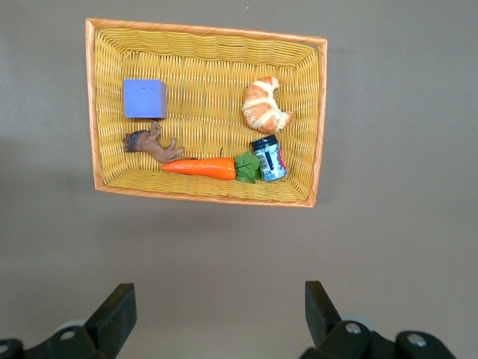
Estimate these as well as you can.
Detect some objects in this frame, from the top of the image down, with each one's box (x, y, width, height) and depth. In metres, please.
yellow wicker basket: [86, 19, 241, 188]; 0.534 m
croissant: [242, 77, 52, 56]; 0.506 m
blue block: [123, 79, 44, 39]; 0.484 m
brown toy animal: [122, 121, 62, 42]; 0.528 m
blue jar: [252, 135, 36, 47]; 0.517 m
orange carrot: [161, 158, 75, 22]; 0.535 m

